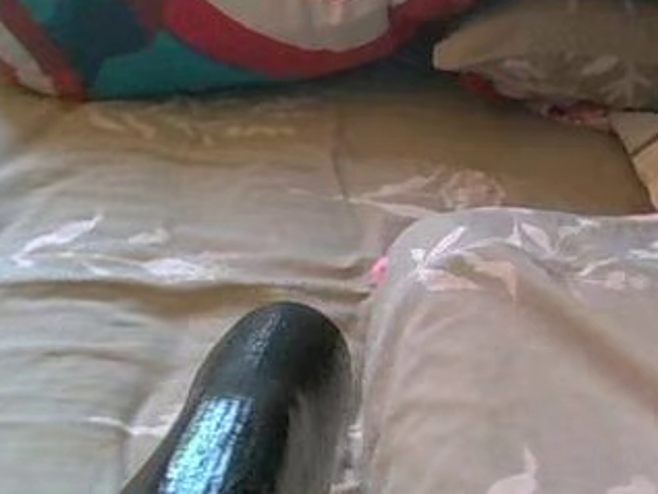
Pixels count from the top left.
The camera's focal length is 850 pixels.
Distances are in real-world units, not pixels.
Input: How far is the point at (605, 418) away from the point at (519, 416)? Reply in plain English.
Output: About 4.6cm, straight-line.
Input: Is it more than 49cm from the camera to the point at (497, 165)? Return a boolean.
Output: True
Input: I want to know how far the point at (19, 177) is from the camera. Reply in plain English.
Output: That's 78.7cm.
